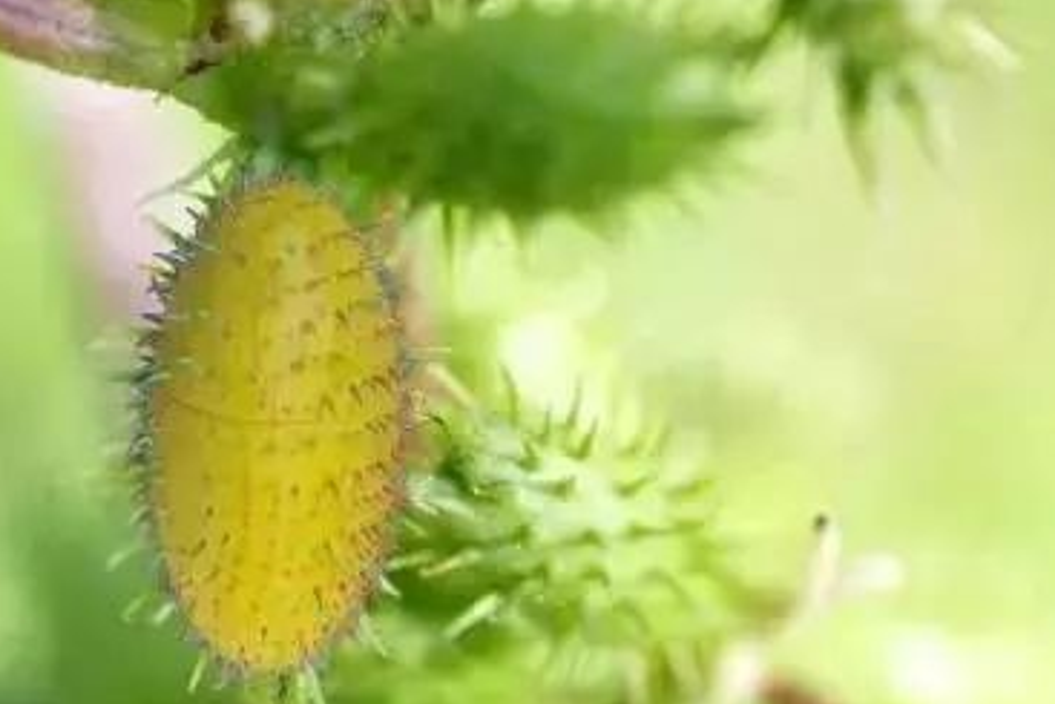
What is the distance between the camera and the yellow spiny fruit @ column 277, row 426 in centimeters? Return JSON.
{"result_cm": 13.4}
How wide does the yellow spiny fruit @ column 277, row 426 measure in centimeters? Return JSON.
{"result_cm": 0.8}
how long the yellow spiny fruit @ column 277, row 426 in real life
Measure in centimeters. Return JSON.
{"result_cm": 1.4}
